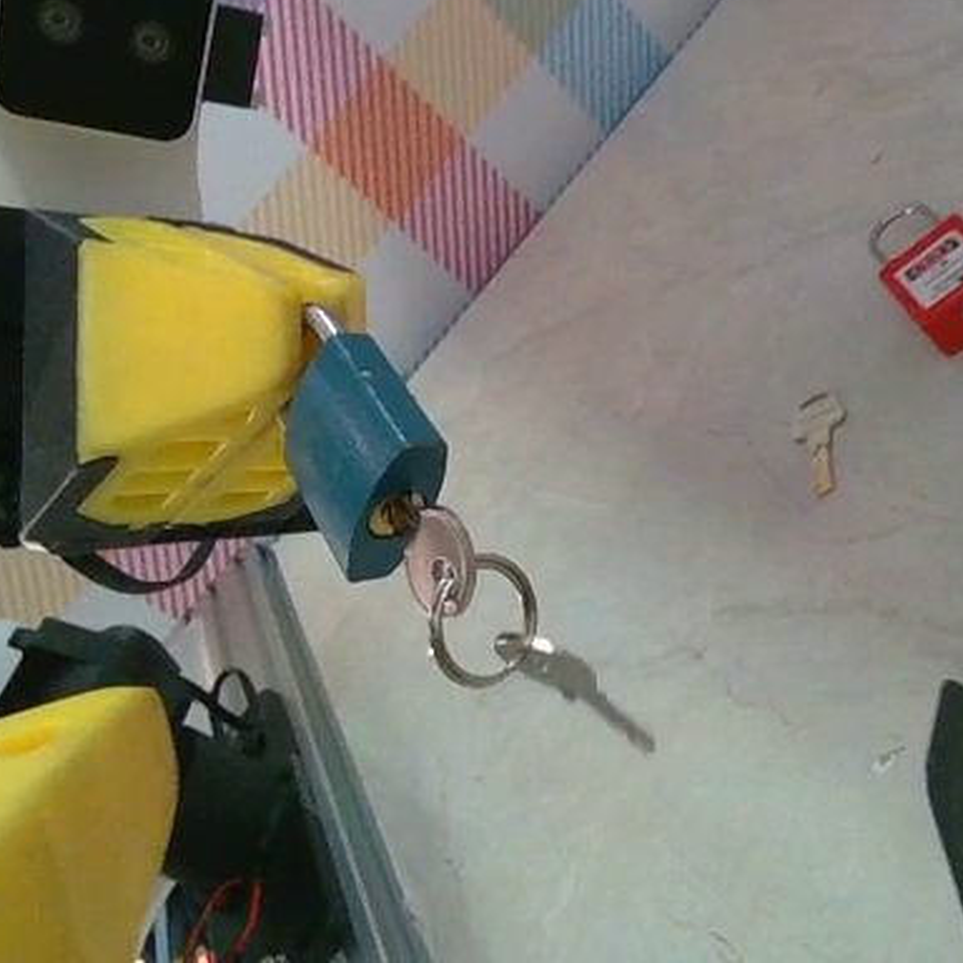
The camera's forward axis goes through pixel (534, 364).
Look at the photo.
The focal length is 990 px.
Prompt: from the fingertips to the key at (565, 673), what's the x, y, z offset in m? axes are x right, y down, z forward.
Response: 0.011, 0.094, 0.317

